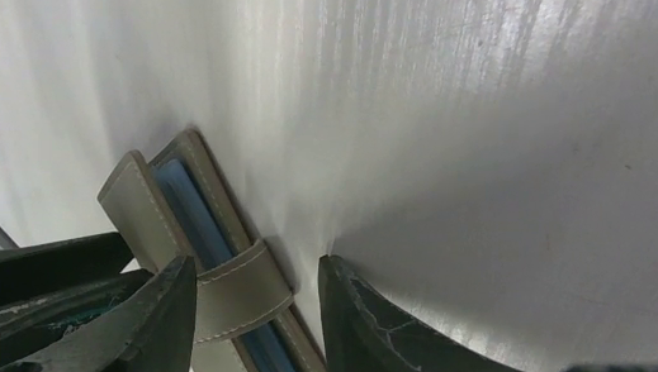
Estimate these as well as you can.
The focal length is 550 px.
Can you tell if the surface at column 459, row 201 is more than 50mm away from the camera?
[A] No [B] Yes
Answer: [B]
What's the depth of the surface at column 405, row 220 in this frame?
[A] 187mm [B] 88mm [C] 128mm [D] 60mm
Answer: [C]
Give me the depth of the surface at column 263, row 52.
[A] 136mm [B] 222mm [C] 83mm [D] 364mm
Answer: [A]
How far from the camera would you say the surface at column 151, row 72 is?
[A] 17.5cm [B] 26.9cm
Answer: [A]
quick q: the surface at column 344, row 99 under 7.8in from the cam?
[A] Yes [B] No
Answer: [A]
